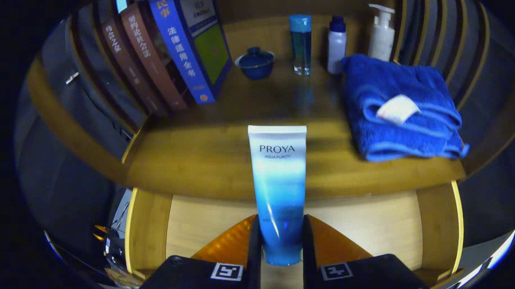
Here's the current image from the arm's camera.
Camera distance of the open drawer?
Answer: 0.264 m.
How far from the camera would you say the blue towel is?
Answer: 0.169 m.
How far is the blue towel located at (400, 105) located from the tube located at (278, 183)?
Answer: 0.164 m.
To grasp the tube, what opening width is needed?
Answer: 0.032 m.
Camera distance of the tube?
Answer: 0.112 m.
